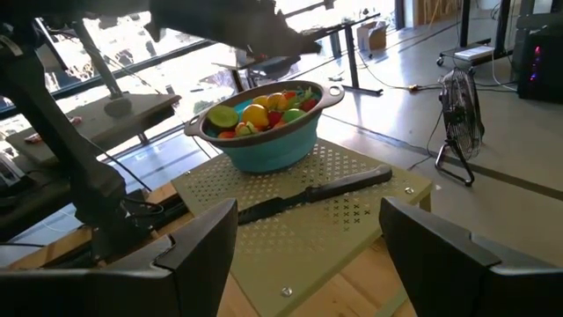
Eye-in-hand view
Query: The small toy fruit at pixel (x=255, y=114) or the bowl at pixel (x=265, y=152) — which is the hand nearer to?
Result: The bowl.
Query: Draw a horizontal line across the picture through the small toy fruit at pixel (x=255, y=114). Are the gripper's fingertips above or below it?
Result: Below.
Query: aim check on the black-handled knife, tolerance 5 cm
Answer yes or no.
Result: No.
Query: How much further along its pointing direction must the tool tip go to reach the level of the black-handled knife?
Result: 20.9 cm.
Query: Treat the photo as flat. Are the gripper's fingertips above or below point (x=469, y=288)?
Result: Above.
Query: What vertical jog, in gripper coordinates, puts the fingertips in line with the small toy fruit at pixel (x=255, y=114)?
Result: 3.0 cm down.
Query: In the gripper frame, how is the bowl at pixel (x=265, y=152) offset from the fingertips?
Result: 4.0 cm left; 6.8 cm down; 25.4 cm forward.
